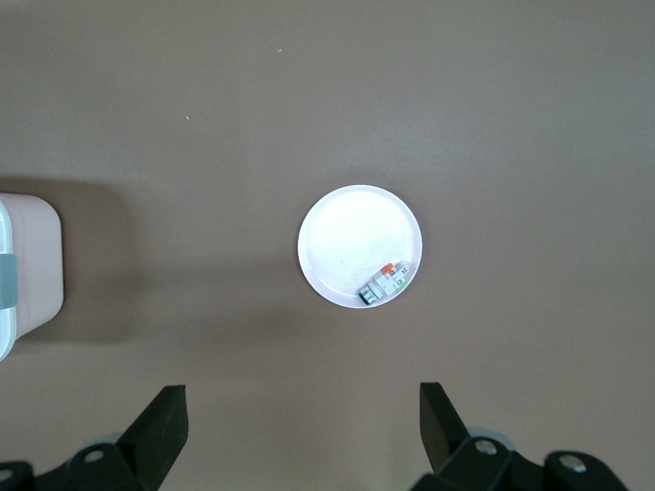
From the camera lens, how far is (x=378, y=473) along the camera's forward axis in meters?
0.64

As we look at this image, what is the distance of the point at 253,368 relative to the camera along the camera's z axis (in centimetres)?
62.6

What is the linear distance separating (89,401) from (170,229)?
0.31 metres

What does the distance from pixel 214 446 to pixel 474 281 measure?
1.619ft

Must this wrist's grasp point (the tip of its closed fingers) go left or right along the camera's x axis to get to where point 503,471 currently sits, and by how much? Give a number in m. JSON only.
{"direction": "right", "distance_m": 0.053}

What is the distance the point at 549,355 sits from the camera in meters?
0.62

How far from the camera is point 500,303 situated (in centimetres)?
61.1

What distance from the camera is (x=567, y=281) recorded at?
0.61 metres

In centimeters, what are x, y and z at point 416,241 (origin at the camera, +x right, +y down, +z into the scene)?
(12.9, -0.8, 59.1)

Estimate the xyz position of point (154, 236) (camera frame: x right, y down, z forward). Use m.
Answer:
(-0.269, -0.016, 0.604)

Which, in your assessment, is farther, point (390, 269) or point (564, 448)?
point (564, 448)

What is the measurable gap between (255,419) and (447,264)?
0.39m

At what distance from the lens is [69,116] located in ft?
1.92

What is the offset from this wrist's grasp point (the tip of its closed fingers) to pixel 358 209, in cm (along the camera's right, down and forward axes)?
(5.4, -11.7, 43.0)

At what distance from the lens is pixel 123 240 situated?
0.60 meters

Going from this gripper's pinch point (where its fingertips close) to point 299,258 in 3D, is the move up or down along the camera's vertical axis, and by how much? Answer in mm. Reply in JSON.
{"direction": "up", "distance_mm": 43}

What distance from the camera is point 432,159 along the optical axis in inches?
23.12

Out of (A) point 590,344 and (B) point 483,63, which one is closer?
(B) point 483,63

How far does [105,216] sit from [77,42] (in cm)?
25.5

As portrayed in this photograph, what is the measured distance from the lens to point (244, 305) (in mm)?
615

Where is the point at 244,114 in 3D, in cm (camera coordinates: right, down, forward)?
(-12.6, -19.6, 58.2)

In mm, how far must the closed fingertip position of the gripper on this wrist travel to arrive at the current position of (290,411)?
515

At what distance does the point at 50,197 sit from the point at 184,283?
241mm

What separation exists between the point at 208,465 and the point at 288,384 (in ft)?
0.64

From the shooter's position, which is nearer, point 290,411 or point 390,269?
point 390,269
